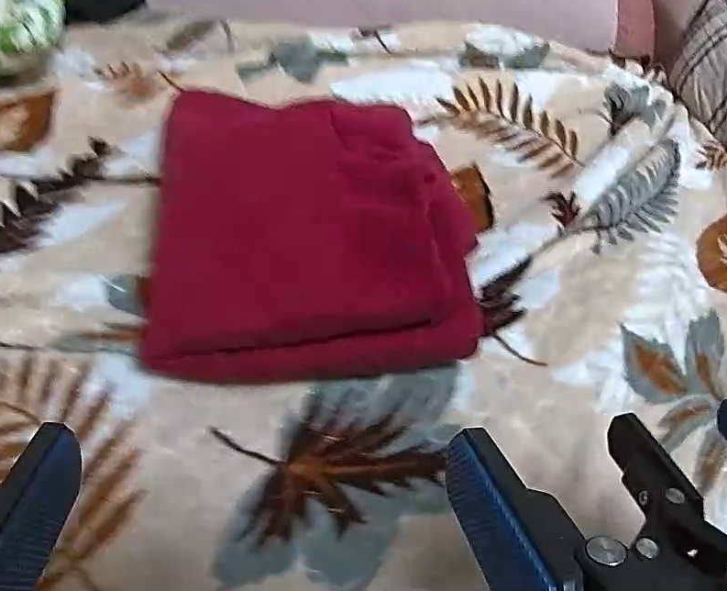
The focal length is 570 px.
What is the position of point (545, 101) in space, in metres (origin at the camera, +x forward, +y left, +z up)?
(0.578, -0.207, 0.210)

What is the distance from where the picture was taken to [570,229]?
432mm

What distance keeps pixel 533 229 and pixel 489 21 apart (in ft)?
1.17

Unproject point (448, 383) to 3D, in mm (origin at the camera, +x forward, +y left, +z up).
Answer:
(338, -52, -52)

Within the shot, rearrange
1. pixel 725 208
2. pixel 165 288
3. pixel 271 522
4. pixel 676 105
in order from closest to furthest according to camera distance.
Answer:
pixel 271 522 → pixel 165 288 → pixel 725 208 → pixel 676 105

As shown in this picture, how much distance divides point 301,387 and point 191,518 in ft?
0.33

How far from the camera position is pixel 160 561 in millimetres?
233

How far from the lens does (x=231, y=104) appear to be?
0.44m

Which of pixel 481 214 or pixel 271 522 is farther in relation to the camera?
pixel 481 214

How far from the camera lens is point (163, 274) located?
0.31m

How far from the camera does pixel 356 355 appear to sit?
12.39 inches

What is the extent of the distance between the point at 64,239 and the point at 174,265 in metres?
0.12

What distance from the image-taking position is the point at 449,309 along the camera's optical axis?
322mm

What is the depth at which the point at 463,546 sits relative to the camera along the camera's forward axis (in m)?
0.27

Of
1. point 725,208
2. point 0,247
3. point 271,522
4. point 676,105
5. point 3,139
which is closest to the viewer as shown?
point 271,522

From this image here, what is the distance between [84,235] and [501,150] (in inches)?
14.87

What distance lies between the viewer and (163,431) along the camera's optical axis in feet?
0.93

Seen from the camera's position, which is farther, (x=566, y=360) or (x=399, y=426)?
(x=566, y=360)

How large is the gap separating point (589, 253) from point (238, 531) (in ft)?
1.09

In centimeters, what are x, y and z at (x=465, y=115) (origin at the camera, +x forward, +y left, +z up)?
(55.0, -10.8, 18.1)

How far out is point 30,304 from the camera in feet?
1.03

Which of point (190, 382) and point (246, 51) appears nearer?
point (190, 382)

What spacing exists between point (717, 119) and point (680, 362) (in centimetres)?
44.3
